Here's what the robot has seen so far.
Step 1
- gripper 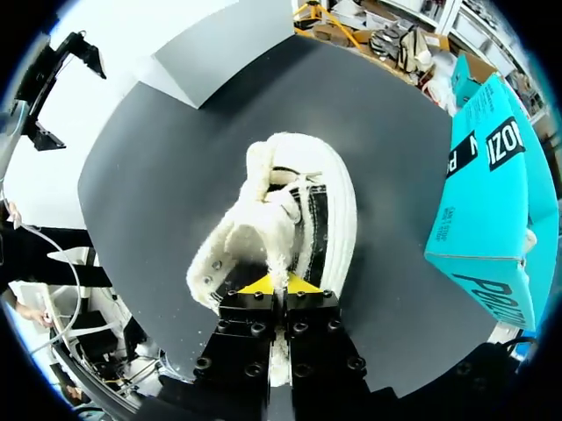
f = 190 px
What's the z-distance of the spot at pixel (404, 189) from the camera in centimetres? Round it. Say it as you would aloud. Twenty-one centimetres.
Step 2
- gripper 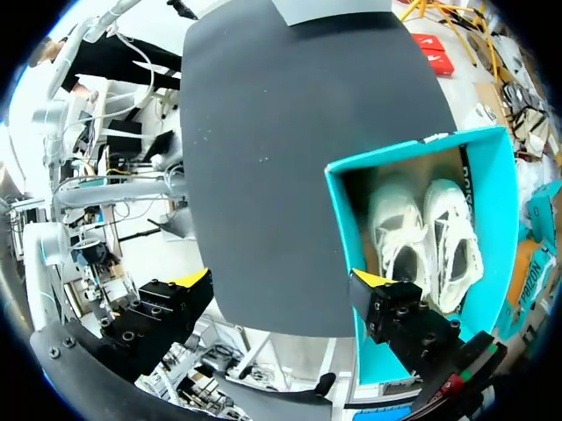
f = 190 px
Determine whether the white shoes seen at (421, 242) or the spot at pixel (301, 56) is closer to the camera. The white shoes seen at (421, 242).
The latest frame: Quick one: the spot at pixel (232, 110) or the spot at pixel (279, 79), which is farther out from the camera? The spot at pixel (232, 110).
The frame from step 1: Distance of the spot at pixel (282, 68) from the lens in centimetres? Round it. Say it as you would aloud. Twenty-six centimetres.
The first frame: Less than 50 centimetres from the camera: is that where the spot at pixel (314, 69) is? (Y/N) Y.
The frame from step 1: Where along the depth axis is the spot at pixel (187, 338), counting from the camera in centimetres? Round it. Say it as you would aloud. Twenty-one centimetres.
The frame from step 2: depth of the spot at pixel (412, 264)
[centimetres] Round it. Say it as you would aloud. Twenty-three centimetres.
